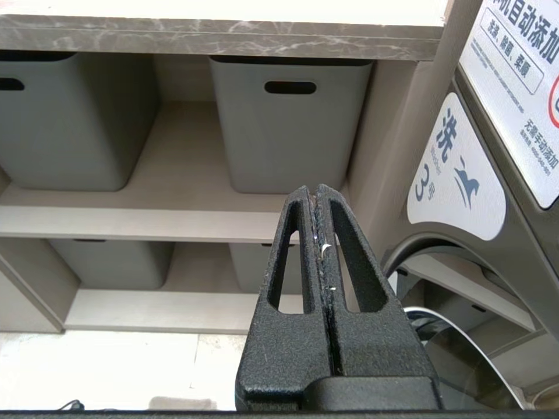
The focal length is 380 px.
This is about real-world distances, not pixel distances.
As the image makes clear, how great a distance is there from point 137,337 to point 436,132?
959 millimetres

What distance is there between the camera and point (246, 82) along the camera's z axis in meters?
0.580

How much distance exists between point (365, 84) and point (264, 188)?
291 mm

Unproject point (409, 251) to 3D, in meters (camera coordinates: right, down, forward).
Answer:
(0.150, 0.049, 0.441)

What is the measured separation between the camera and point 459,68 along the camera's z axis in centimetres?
30.4

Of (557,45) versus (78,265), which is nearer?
(557,45)

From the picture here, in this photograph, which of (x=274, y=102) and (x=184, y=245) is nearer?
(x=274, y=102)

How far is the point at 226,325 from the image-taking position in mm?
1025

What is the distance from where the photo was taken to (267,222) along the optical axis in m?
0.744

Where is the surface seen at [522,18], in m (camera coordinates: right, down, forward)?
(0.146, -0.115, 0.227)

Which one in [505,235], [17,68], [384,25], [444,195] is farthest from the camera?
[17,68]

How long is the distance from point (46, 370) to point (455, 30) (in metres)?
1.140

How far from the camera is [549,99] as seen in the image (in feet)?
0.658

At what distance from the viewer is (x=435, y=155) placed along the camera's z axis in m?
0.346

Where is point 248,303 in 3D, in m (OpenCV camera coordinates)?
(-0.086, 0.262, 1.064)

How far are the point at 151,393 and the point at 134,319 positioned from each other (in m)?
0.196

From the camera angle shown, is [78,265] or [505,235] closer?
[505,235]

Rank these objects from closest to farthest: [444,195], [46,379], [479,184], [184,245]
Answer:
[479,184] < [444,195] < [46,379] < [184,245]

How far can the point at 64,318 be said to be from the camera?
1014 millimetres

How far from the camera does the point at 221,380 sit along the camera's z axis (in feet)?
3.153

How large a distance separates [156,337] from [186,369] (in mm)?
127

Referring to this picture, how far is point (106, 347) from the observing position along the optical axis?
1.014 m

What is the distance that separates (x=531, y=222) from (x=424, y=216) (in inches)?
6.45
